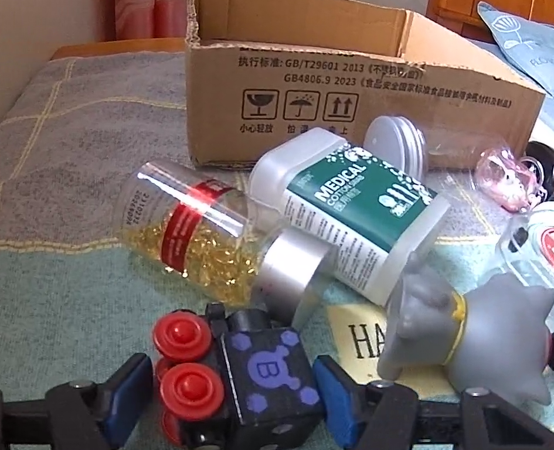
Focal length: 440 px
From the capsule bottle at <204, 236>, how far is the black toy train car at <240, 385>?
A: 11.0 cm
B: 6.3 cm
B: 6.3 cm
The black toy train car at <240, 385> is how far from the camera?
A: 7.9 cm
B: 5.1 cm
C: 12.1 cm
C: 12.1 cm
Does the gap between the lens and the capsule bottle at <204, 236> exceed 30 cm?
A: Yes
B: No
B: No
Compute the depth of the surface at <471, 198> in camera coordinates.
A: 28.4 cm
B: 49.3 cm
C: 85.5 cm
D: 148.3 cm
A: 28.4 cm
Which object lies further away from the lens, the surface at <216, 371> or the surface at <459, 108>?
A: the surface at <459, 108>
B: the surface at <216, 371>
A: the surface at <459, 108>
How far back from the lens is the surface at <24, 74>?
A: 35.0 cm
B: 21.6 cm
A: 35.0 cm
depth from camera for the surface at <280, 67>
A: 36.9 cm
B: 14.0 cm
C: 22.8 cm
C: 22.8 cm
